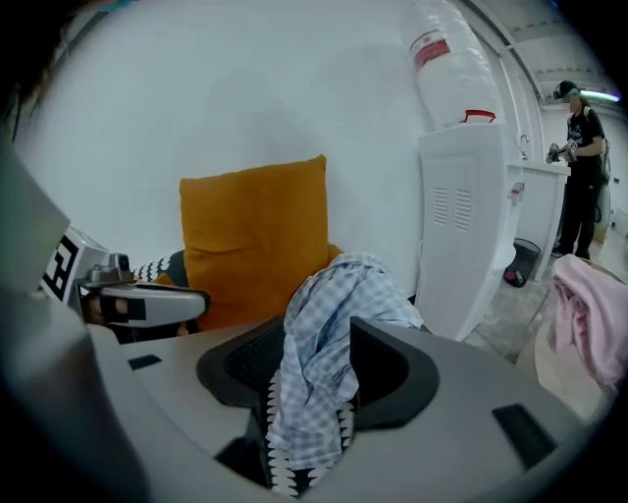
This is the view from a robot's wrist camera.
**Is the point at column 247, row 254 out past 0.2 m from the camera? Answer yes or no.**
yes

**I'd like to know which is nearer the camera: the point at column 402, row 286 or the point at column 301, row 200.**
the point at column 301, row 200

**hey which is further back, the point at column 362, row 157 or the point at column 273, row 292**
the point at column 362, row 157

**Tell me which of the point at column 375, row 113 and the point at column 420, row 257 sits nearer to the lens.**
the point at column 375, row 113

**distance from the point at column 420, row 257 to the point at column 273, row 292? No need to be exact.**
0.58 m

**Could you work out the distance between the point at column 375, row 113 and the point at column 362, row 157? No need to be exact.**
0.16 m

**What distance separates the point at column 301, row 200 from the point at column 402, row 286? No need to be exact.**
0.59 m

